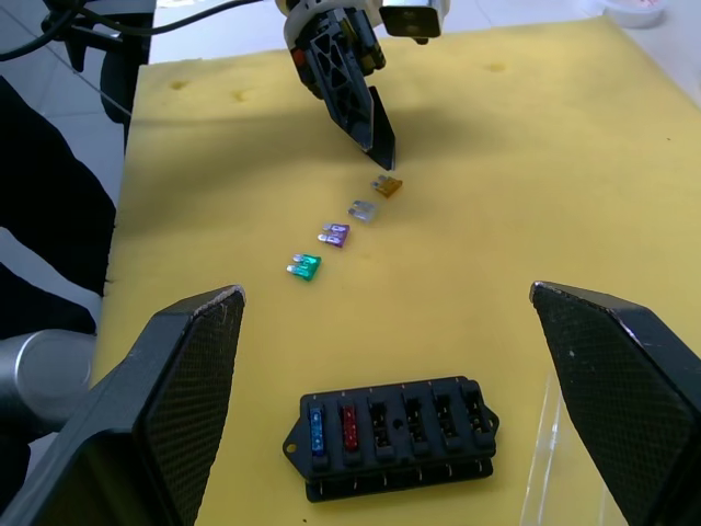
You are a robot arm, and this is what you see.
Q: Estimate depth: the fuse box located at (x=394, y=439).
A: About 7.7 in from the camera.
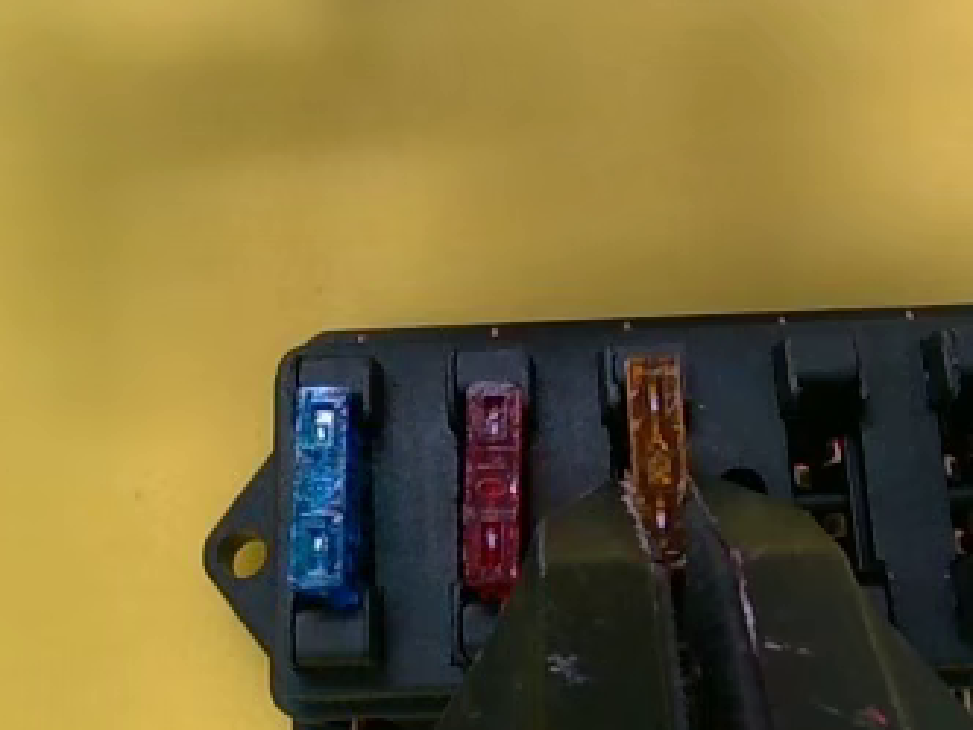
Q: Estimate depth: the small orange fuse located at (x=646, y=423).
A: About 4.3 in from the camera.
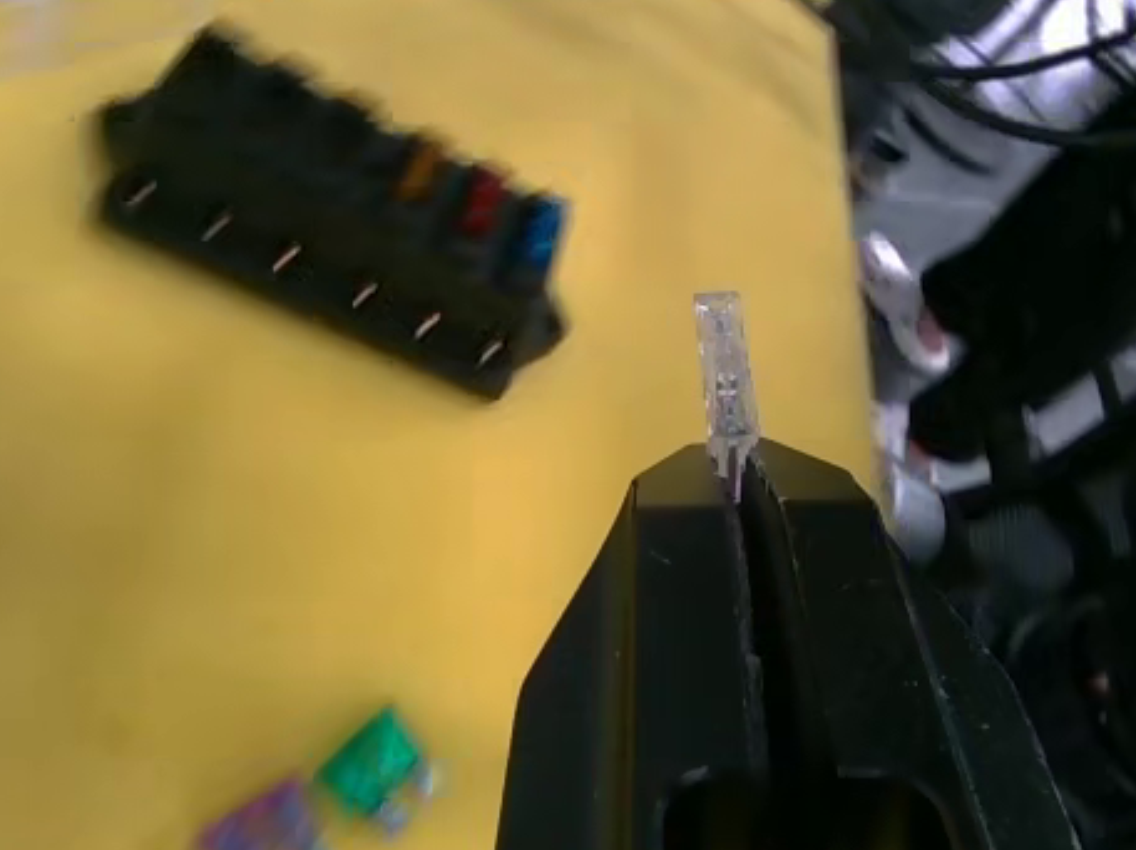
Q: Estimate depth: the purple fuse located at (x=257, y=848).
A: About 6.0 in from the camera.
